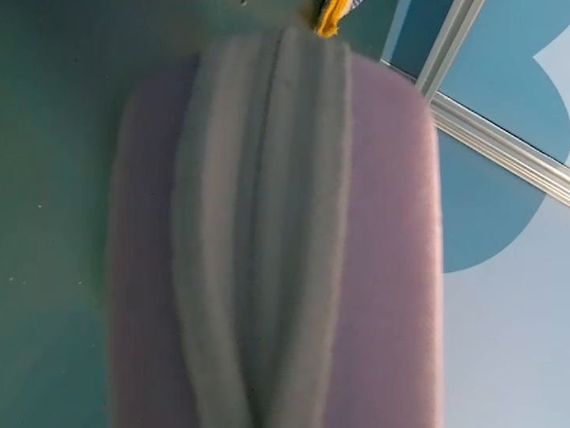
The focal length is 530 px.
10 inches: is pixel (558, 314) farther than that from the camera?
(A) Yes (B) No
A
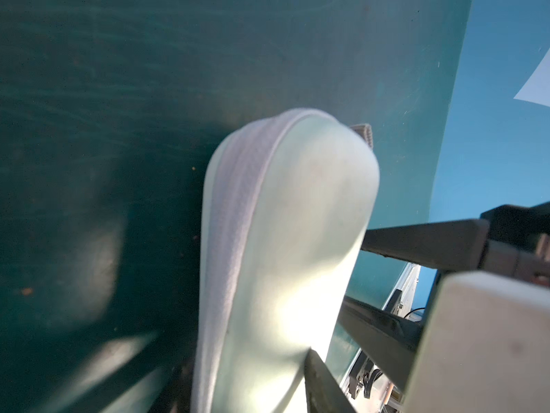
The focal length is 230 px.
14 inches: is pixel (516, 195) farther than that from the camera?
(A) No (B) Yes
B
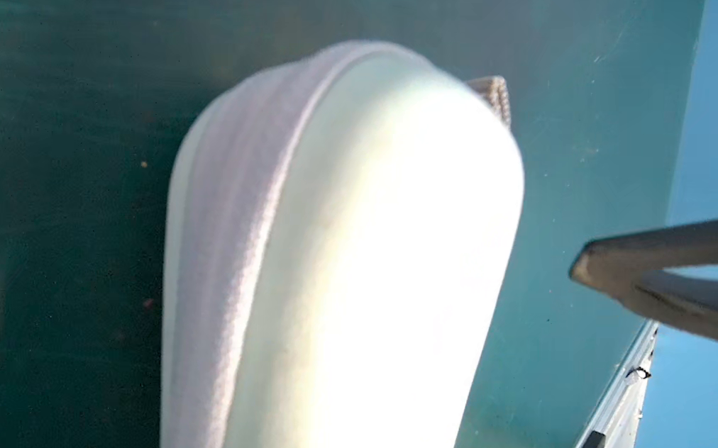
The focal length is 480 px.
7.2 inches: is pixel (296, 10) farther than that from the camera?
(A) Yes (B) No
B
